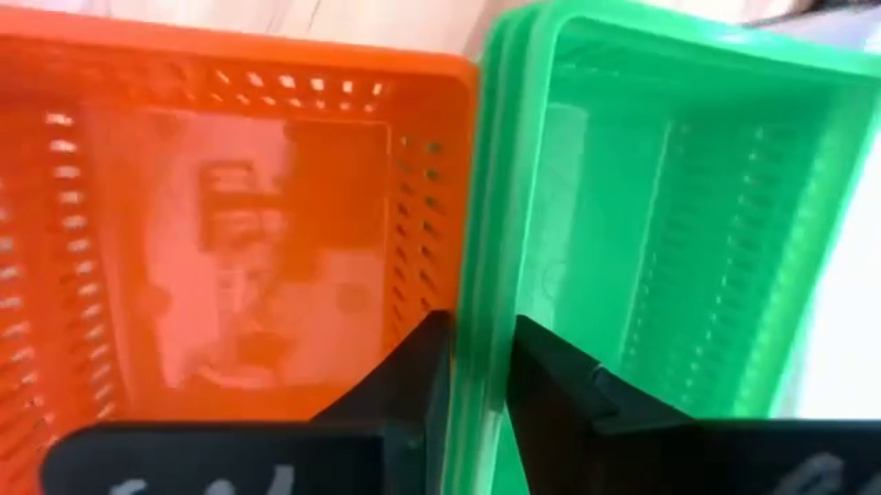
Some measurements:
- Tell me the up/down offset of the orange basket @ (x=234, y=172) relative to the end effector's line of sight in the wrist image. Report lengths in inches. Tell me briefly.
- Approximately 0.9 inches up.
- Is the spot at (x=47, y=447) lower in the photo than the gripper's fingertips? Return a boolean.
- True.
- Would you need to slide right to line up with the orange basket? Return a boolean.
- false
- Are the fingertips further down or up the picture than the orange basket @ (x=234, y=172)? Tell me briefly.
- The fingertips are further down in the picture.
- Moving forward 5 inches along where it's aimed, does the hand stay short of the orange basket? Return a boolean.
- false
